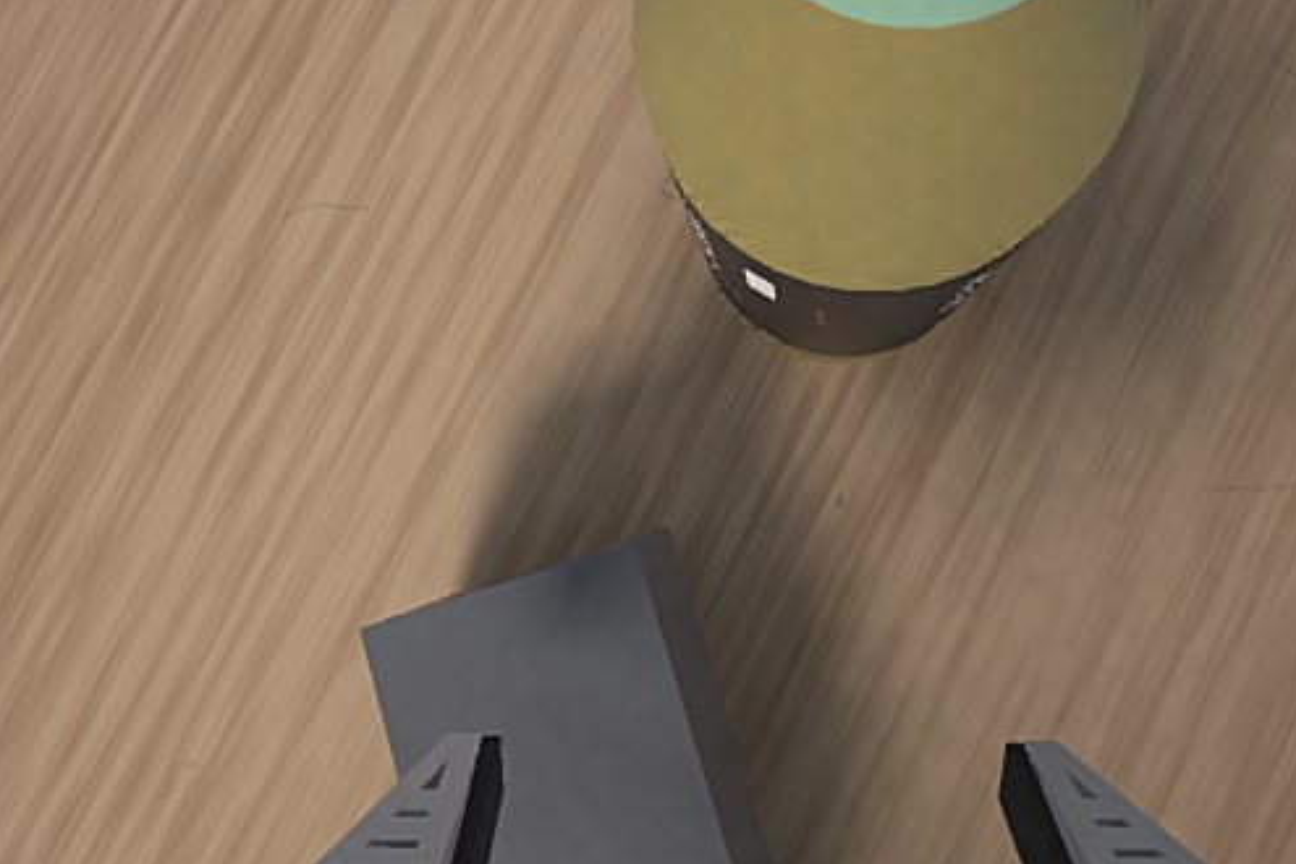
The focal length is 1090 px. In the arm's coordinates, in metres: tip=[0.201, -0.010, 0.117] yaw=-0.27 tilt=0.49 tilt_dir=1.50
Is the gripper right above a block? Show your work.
Block: pixel (590, 757)
Where the gripper would land: (764, 671)
Gap right in the picture ≈ -0.026 m
Gap up in the picture ≈ -0.005 m
Picture right, in the arm's axes = (cos(yaw), sin(yaw)) = (cos(-0.27), sin(-0.27)) = (0.964, -0.267)
Picture up, in the arm's axes = (-sin(yaw), cos(yaw)) = (0.267, 0.964)
Move = gap right × picture right + gap up × picture up = -0.026 × (0.964, -0.267) + (-0.005) × (0.267, 0.964) = (-0.026, 0.002) m
New position = tip + move = (0.201, -0.010) + (-0.026, 0.002) = (0.175, -0.008) m
Distance to move = √((-0.026)² + 0.002²) = 0.026 m
Lined up (within 0.02 m)? 0.026 ≥ 0.02, so no
